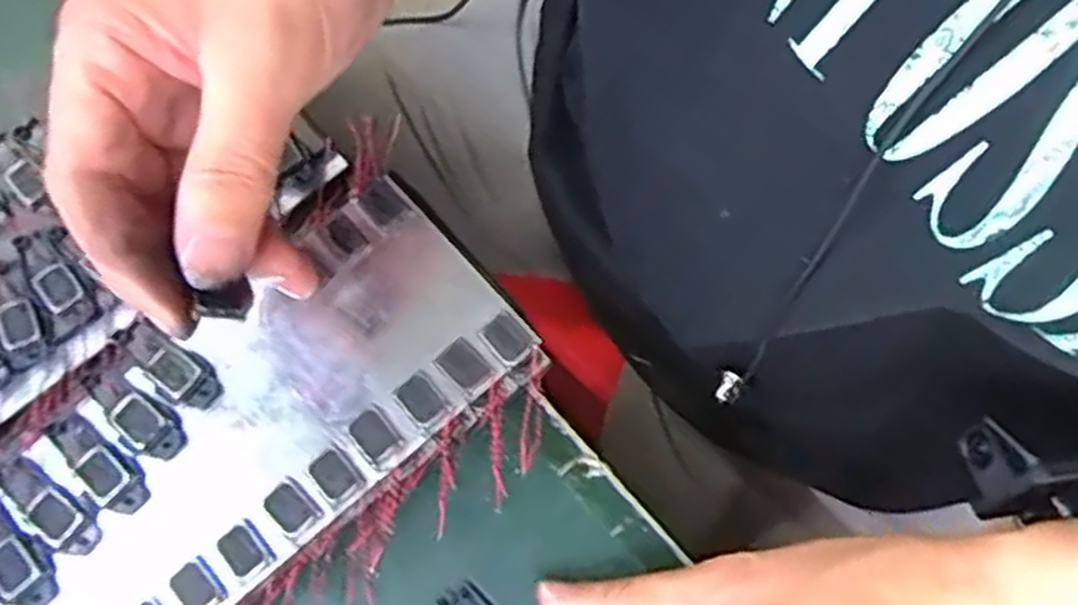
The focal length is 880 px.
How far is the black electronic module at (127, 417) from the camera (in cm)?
27.8
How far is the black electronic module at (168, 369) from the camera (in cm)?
28.2
